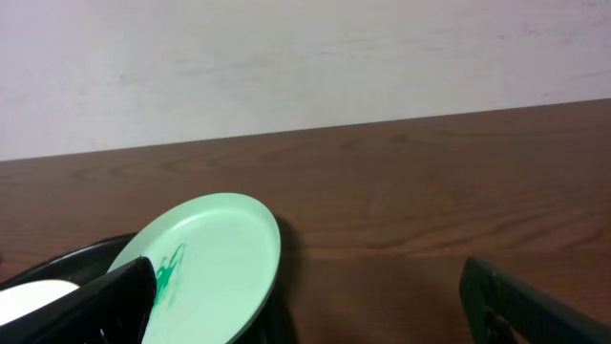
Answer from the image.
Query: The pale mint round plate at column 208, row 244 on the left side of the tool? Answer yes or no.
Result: yes
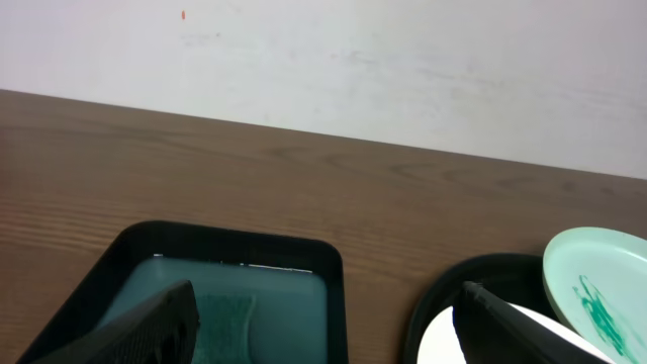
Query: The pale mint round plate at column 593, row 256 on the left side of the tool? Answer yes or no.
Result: no
